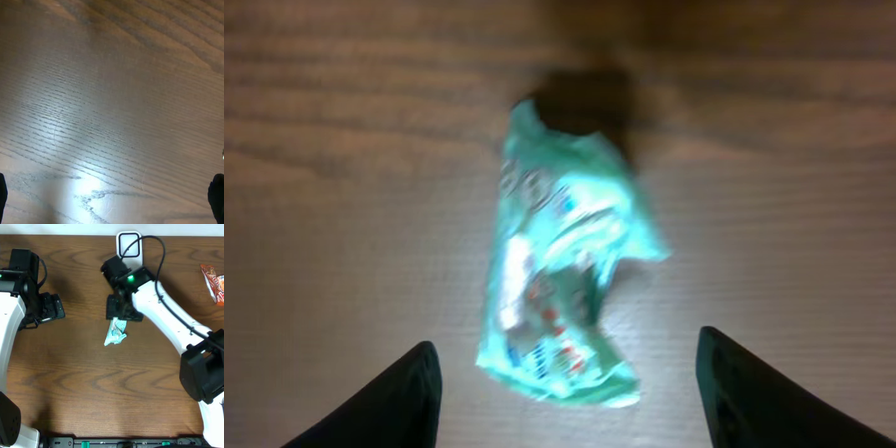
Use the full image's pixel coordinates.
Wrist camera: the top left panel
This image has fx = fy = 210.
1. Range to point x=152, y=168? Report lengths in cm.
Roughly 28.4 centimeters.
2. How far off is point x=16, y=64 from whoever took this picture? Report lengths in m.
Roughly 0.236 meters.
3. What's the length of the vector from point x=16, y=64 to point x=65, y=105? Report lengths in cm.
Roughly 7.2 centimeters.
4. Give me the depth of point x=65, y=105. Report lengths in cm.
Roughly 25.2 centimeters.
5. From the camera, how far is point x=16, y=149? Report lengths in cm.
Roughly 26.5 centimeters.
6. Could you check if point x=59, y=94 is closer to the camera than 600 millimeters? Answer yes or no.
Yes.
